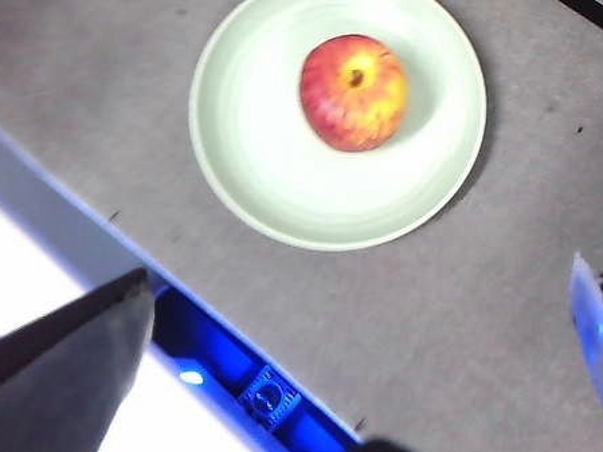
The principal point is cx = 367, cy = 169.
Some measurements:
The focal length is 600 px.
In m, how far is the apple from the fingertips along x, y and z, given camera axes x right, y down, z forward? Positive values mean it lies in that axis's positive direction from the fingertips.

(-0.009, -0.081, 0.227)

